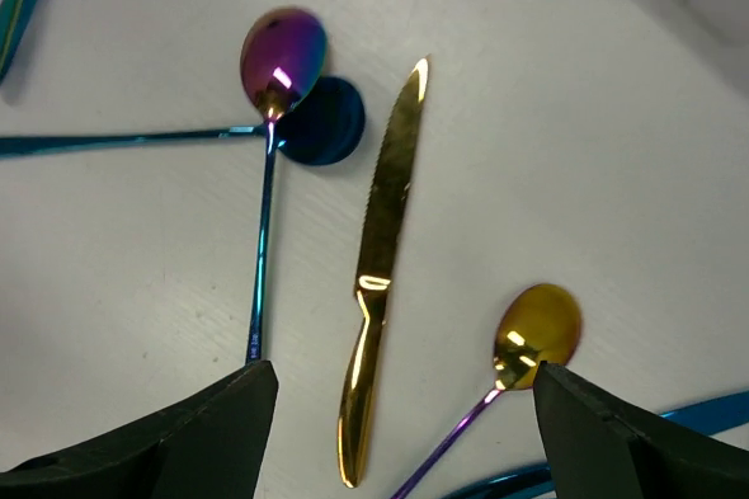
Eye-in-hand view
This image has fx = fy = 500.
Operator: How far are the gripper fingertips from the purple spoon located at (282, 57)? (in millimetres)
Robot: 156 mm.
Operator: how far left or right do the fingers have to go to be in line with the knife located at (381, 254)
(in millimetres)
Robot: Left by 11 mm.
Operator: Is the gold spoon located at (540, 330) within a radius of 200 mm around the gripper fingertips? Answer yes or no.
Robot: Yes.
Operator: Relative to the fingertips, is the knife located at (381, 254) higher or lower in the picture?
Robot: Higher.
